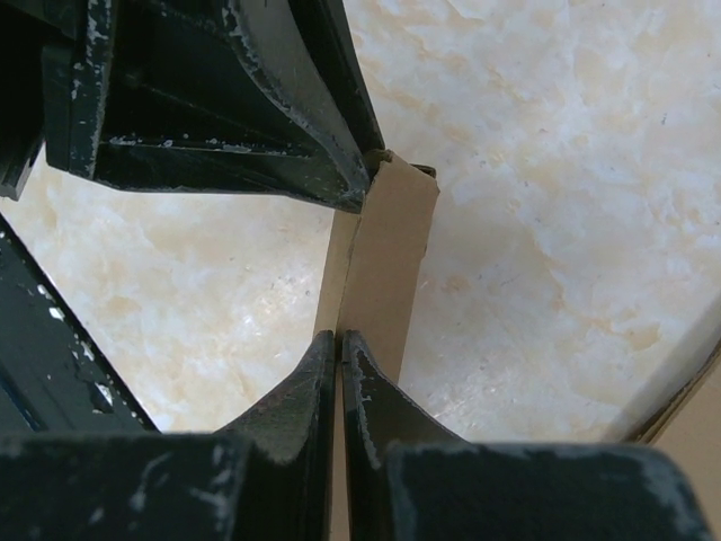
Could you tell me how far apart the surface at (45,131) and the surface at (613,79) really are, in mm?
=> 290 mm.
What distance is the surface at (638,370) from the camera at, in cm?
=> 28.6 cm.
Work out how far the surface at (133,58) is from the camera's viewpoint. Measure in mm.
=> 101 mm.
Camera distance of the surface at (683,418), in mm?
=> 255 mm.
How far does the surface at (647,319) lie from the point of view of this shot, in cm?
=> 28.5 cm.
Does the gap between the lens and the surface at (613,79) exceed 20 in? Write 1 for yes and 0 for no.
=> 0
